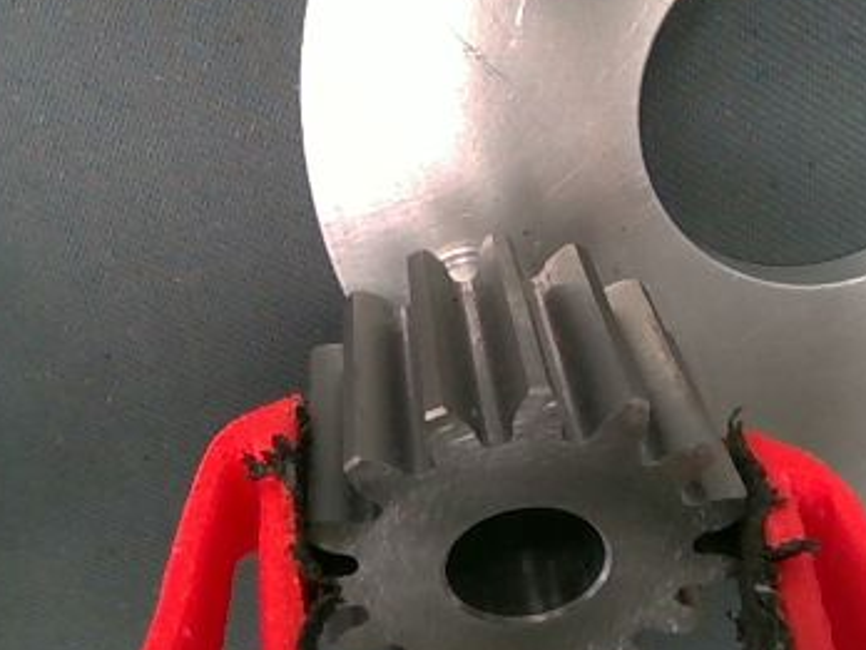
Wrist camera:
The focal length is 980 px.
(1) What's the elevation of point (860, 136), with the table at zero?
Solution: approx. 0.0cm
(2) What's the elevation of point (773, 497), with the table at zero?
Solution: approx. 6.1cm
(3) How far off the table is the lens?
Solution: approx. 13.2cm
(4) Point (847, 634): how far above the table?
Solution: approx. 7.1cm
